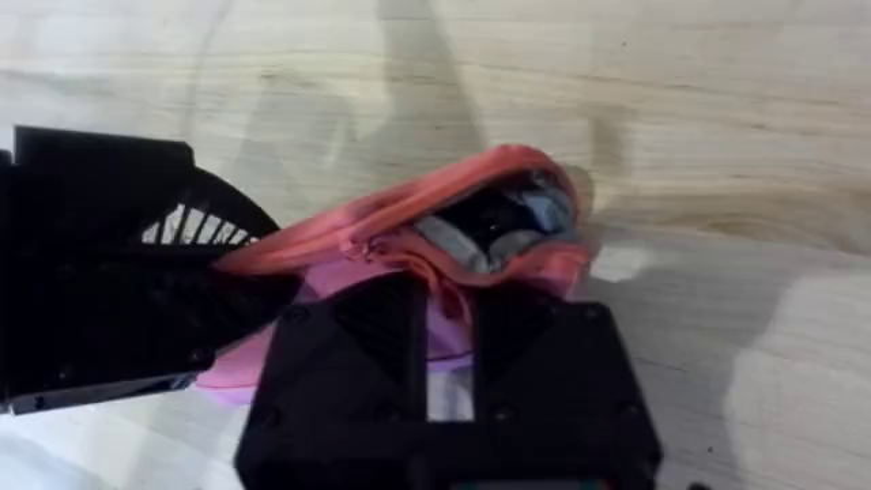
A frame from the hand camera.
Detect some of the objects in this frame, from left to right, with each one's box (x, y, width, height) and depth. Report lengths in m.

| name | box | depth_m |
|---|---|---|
| black object | [0, 128, 298, 286] | 0.154 |
| black object | [434, 186, 110, 64] | 0.183 |

